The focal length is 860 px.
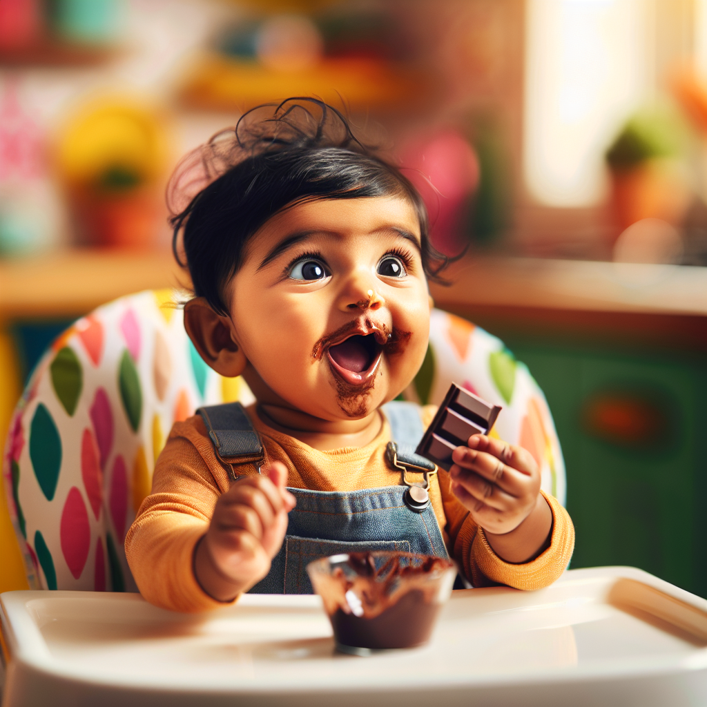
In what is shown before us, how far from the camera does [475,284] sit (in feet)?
5.00

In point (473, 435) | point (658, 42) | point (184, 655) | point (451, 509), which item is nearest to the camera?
point (184, 655)

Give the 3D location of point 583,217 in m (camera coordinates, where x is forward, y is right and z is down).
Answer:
(1.99, 0.53, -0.31)

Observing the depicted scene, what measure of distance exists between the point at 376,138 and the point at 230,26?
1.24m

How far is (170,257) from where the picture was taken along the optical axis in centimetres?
183

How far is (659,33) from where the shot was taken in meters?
1.88

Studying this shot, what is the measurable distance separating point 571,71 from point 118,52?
1.06 metres

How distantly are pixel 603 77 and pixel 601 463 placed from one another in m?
1.04

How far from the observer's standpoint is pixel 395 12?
2270 millimetres

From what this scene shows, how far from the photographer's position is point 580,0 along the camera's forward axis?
198 centimetres

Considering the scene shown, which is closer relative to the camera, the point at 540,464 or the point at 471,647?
the point at 471,647

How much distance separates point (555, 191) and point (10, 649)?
178 centimetres

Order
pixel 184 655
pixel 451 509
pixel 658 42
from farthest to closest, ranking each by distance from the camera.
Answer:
pixel 658 42
pixel 451 509
pixel 184 655

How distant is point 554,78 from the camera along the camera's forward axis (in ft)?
6.66

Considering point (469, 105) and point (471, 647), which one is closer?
point (471, 647)

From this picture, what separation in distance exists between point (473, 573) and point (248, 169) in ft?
1.22

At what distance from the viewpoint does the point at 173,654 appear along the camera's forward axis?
498 mm

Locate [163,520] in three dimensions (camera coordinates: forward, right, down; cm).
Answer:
(58, -13, 11)

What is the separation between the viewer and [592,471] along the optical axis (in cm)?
138

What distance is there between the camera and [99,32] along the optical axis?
1.98 meters

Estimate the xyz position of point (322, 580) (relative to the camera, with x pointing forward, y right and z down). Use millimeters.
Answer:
(490, -17, 129)

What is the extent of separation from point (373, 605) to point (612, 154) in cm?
141

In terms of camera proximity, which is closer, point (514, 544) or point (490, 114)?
point (514, 544)
